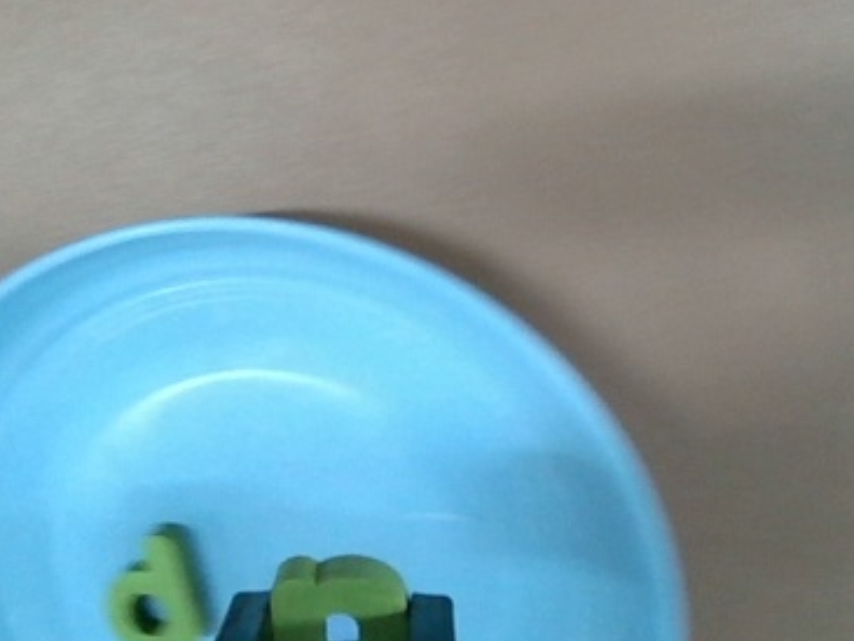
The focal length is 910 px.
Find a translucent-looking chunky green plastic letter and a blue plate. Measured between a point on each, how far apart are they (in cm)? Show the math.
Translucent-looking chunky green plastic letter: pixel (157, 609), depth ~ 23.9 cm
Blue plate: pixel (277, 387), depth ~ 22.3 cm
Difference in the image plane ~ 6.9 cm
Depth difference = 23.9 - 22.3 = 1.6 cm
Total distance = sqrt(difference in the image plane**2 + depth difference**2) = sqrt(6.9**2 + 1.6**2) = 7.1 cm
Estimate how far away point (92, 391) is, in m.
0.228
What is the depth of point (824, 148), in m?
0.197
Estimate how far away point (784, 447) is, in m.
0.212
